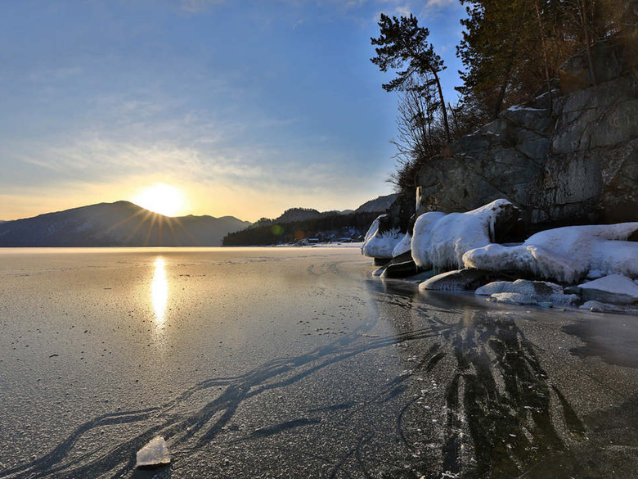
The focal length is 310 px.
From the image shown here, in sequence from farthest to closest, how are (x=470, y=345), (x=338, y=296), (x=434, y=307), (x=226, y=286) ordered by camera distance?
(x=226, y=286)
(x=338, y=296)
(x=434, y=307)
(x=470, y=345)

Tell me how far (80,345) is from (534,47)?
22.4m

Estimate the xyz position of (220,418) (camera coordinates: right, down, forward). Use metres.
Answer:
(-0.73, 1.32, 2.27)

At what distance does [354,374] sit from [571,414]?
169cm

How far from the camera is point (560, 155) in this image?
12.0 metres

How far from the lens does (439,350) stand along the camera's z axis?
388 centimetres

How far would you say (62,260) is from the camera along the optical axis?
2062 cm

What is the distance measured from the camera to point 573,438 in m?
2.06

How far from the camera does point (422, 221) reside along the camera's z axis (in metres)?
12.3

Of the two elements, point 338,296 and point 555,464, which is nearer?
point 555,464

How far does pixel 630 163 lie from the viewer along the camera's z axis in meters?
10.1

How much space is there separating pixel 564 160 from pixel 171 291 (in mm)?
14185

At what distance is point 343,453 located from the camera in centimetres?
189

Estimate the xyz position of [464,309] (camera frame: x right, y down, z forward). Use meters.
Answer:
(2.84, 1.39, 6.23)

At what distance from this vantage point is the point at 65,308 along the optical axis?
608cm

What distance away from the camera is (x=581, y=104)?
11755 millimetres

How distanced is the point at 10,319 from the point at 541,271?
1121cm

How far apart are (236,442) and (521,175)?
48.4ft

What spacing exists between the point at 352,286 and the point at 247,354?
6.53m

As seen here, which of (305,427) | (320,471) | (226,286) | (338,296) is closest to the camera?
(320,471)

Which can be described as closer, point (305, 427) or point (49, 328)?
point (305, 427)

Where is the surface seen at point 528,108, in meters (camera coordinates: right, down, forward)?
(9.03, -5.64, 13.77)
